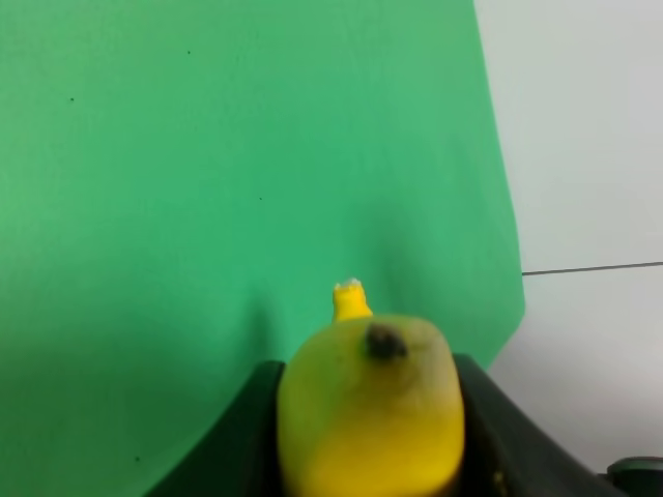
Question: If I drew a straight line from point <656, 355> to point <600, 208>, how long would it be? Give it in millimetres.
Answer: About 135 mm apart.

Question: the depth at point <600, 208>? Give it in millimetres.
Answer: 508 mm.

Question: how far away is point <532, 64> from the camera in this shot
Give it in millimetres.
Answer: I'd say 484 mm.

Question: Looking at this photo, what's the depth of point <576, 188>? Give it in millimetres.
Answer: Point <576, 188> sits about 508 mm away.

